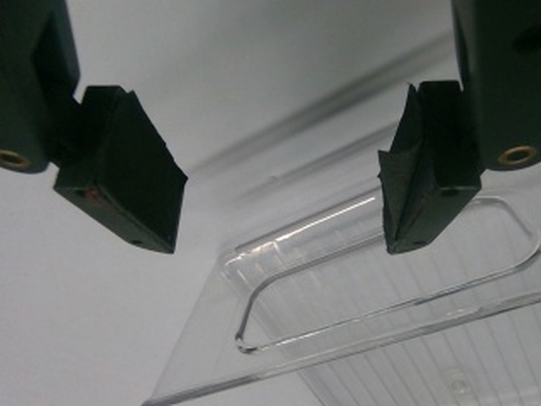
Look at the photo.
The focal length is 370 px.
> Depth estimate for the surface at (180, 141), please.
~155 mm
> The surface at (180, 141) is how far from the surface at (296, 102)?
~51 mm
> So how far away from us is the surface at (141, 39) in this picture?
~139 mm
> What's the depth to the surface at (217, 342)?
~118 mm
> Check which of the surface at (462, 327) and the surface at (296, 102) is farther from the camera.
the surface at (462, 327)
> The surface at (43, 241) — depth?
~194 mm
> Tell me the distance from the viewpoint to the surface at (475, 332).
~174 mm
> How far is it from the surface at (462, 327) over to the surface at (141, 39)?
~191 mm
